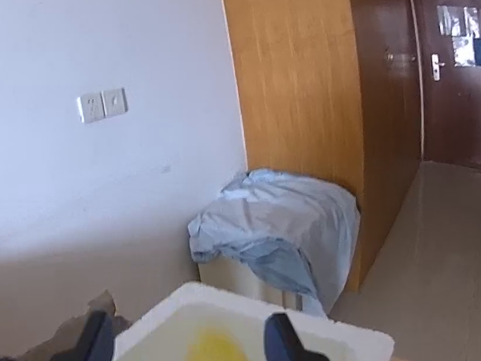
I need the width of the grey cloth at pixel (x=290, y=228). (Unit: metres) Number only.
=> 0.64
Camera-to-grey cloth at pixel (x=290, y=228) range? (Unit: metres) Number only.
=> 1.24
